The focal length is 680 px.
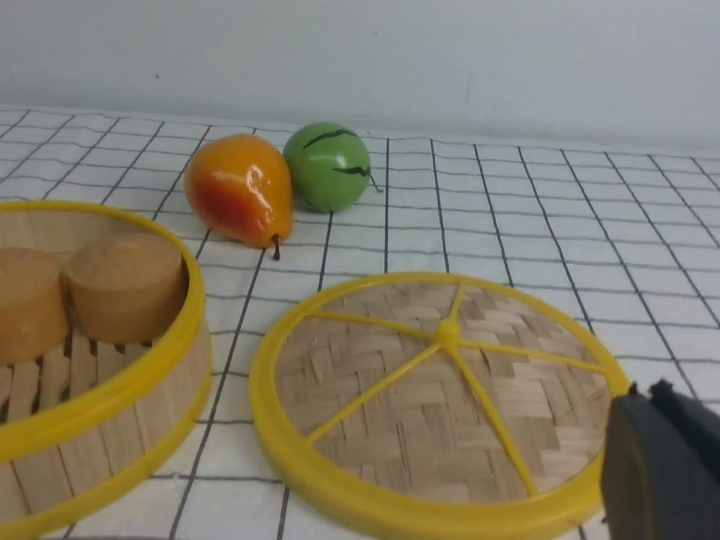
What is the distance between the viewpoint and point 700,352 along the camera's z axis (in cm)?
45.4

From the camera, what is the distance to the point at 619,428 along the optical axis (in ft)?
0.322

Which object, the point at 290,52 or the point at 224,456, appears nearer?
the point at 224,456

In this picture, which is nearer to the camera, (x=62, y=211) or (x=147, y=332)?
(x=147, y=332)

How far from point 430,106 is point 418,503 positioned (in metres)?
0.560

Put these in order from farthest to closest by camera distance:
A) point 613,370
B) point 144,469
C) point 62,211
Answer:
1. point 62,211
2. point 613,370
3. point 144,469

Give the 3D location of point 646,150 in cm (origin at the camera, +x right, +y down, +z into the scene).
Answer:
(32.3, -13.5, 76.0)

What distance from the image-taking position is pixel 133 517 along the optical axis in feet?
1.091

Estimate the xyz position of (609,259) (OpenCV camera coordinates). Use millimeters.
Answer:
(205, -8, 554)

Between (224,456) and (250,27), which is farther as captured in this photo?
(250,27)

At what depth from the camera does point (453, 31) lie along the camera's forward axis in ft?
2.432

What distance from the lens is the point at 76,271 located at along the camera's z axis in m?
0.387

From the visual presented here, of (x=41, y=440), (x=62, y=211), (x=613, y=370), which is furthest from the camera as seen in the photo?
(x=62, y=211)

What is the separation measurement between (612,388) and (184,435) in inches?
9.57

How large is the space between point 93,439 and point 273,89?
558 millimetres

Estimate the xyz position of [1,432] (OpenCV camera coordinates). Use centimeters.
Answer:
(-14.7, 6.7, 28.6)

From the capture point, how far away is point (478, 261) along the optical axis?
545 mm

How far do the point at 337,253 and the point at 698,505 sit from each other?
18.73 inches

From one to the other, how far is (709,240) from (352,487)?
0.427 m

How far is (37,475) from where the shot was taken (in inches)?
11.86

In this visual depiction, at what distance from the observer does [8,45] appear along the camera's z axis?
0.789 m

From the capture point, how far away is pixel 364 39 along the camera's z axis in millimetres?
753

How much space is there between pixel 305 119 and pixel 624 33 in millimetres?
365
